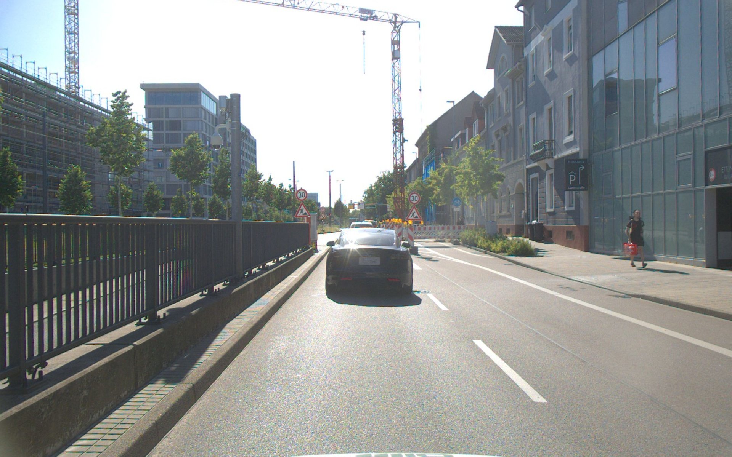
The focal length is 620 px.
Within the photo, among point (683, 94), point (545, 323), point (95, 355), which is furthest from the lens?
point (683, 94)

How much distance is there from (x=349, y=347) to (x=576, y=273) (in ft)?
46.5

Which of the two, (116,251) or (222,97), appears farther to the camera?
(222,97)

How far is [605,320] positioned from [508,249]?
20.2 meters

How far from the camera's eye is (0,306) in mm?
3432

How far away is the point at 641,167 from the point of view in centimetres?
2492

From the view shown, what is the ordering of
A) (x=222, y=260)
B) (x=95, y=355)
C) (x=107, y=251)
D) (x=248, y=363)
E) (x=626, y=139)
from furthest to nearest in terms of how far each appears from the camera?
(x=626, y=139)
(x=222, y=260)
(x=248, y=363)
(x=107, y=251)
(x=95, y=355)

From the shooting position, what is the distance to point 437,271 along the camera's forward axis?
2071 cm

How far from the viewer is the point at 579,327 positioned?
976 centimetres

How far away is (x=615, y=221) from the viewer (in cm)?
2765

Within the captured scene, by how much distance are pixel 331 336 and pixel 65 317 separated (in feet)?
15.5

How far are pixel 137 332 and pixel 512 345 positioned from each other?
15.5ft

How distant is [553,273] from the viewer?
2094 centimetres

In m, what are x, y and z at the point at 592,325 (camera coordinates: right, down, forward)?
(3.58, 1.56, 9.99)

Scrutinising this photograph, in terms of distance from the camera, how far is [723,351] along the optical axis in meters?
7.99

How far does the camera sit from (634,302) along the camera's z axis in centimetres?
1320

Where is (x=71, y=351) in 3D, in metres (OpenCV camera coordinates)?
(-2.07, 0.83, 4.23)

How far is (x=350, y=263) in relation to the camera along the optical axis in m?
13.0

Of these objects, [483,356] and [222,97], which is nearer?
[483,356]

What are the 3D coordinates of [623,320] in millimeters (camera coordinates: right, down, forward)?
(4323, 1560, 10574)

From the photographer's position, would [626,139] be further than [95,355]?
Yes

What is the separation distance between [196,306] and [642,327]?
6901 mm

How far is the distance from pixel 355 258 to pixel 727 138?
13.5m
